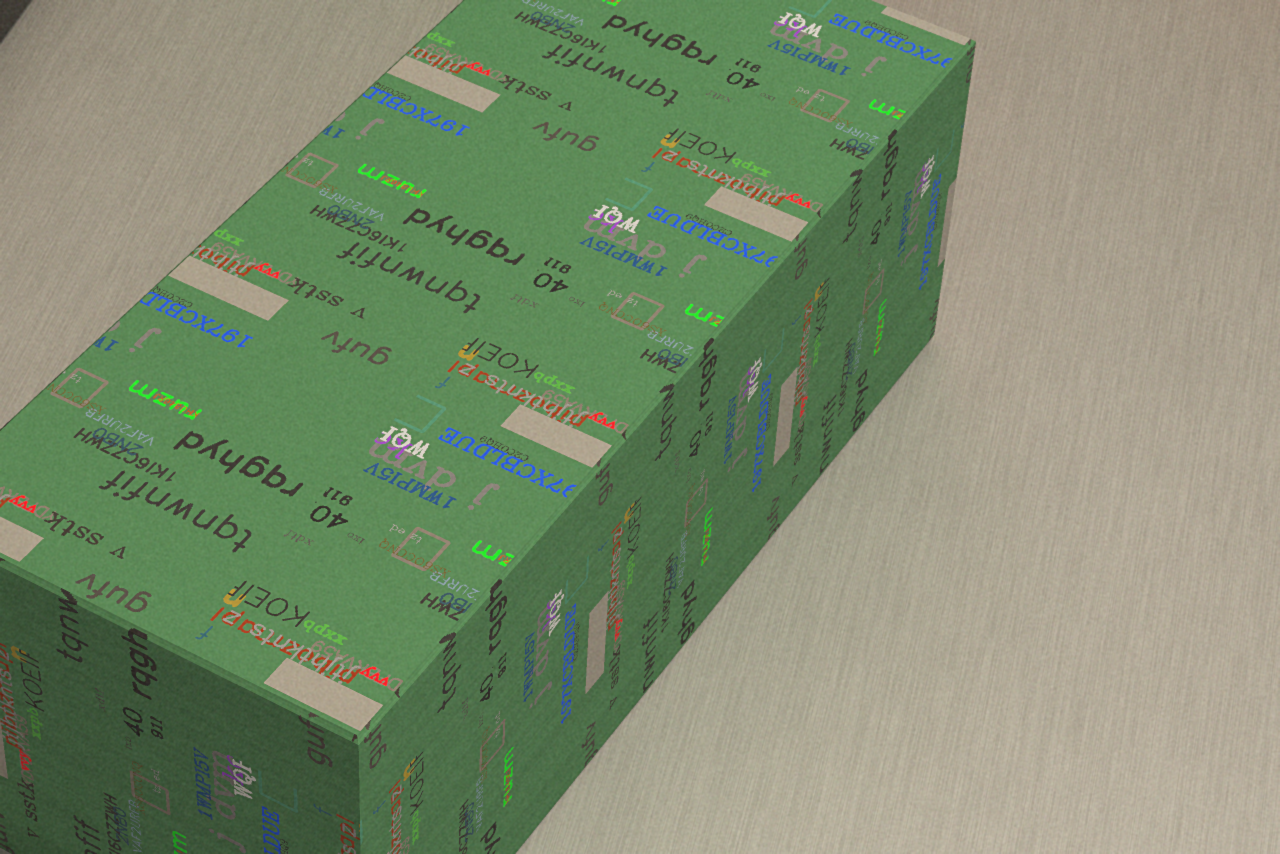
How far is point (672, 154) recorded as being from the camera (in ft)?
1.819

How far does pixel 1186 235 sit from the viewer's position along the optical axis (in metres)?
0.652

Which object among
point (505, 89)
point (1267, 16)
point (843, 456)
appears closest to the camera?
point (505, 89)

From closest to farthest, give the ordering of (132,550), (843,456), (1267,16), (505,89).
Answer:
(132,550)
(505,89)
(843,456)
(1267,16)

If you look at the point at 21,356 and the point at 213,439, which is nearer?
the point at 213,439

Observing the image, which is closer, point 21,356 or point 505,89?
point 505,89

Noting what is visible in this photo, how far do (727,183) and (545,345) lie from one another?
0.160 ft

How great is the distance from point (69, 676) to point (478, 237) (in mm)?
98

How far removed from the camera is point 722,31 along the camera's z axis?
1.898 feet

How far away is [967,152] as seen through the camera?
66.7 centimetres

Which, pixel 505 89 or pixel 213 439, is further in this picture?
pixel 505 89

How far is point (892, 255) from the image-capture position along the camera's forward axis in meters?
0.587

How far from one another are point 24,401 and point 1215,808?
21.8cm

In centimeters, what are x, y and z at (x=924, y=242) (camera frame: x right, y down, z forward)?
(5.0, -3.2, 60.0)

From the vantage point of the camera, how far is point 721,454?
54.9 cm

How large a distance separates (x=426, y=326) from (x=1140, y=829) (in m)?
0.139

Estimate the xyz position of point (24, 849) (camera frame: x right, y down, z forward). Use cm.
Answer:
(-9.5, 6.5, 52.9)

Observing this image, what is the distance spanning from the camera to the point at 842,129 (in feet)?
1.841

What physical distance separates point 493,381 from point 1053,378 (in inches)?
5.69

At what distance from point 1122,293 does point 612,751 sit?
0.488ft

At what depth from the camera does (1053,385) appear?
621mm

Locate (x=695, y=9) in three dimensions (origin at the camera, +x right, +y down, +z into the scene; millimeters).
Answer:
(9, -71, 582)

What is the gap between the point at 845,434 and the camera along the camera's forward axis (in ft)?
1.980
